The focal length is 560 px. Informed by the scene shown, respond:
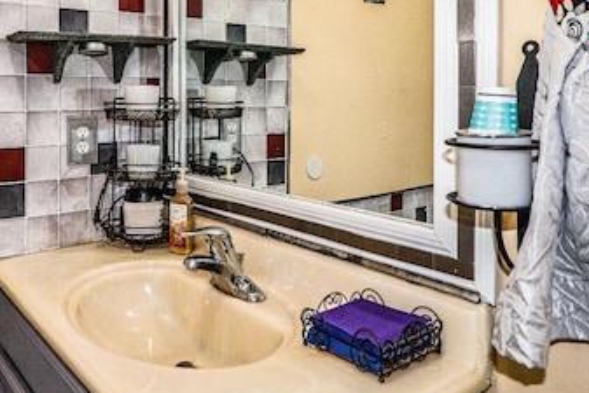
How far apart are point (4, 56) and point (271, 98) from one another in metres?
0.68

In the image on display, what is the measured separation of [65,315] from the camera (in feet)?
3.44

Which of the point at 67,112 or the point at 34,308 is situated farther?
the point at 67,112

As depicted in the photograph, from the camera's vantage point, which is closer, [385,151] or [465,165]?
[465,165]

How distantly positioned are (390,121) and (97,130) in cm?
81

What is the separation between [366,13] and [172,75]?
2.20 feet

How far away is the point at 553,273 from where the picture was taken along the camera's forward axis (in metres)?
0.79

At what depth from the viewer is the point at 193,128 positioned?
1.60 meters

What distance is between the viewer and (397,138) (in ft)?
3.65

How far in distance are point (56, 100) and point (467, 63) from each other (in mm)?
1004

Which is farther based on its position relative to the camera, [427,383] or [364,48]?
[364,48]

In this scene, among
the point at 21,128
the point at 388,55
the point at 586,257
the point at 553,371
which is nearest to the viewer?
the point at 586,257

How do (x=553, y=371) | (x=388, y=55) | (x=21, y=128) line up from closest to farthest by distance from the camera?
(x=553, y=371) → (x=388, y=55) → (x=21, y=128)

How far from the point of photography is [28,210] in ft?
4.50

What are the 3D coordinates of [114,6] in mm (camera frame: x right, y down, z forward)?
(-502, -535, 1472)

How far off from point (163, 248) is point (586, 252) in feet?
3.36

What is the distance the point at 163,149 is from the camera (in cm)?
164

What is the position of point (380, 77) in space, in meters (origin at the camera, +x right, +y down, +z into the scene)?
(0.16, -0.24, 1.14)

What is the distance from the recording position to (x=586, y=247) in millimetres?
759

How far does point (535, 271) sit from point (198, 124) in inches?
41.1

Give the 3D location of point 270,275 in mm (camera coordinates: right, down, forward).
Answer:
(-61, 174, 1289)

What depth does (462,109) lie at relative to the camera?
0.95 meters

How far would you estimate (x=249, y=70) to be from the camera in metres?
1.45
